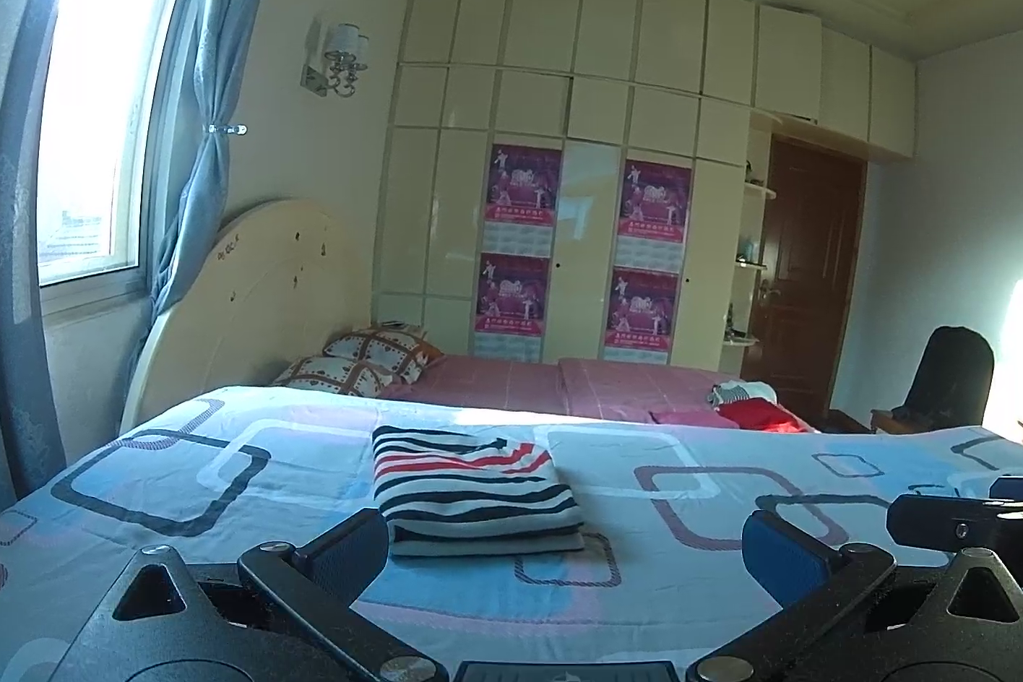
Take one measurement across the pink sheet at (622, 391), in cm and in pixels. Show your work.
Real span: about 57.9 cm
Edges: (563, 387), (706, 398)
Apparent span = sqrt((706 - 563)^2 + (398 - 387)^2) = 143 px
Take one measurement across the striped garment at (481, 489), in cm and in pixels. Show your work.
Real span: about 22.7 cm
Edges: (374, 491), (569, 488)
Apparent span = sqrt((569 - 374)^2 + (491 - 488)^2) = 195 px
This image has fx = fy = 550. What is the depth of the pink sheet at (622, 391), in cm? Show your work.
Depth = focal length * real span / apparent span = 550 * 57.9 / 143 = 222.7 cm
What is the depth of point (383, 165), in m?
2.729
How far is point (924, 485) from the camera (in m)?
0.827
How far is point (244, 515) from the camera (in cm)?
53.8
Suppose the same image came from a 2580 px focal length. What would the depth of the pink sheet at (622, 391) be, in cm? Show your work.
Depth = focal length * real span / apparent span = 2580 * 57.9 / 143 = 1044.6 cm
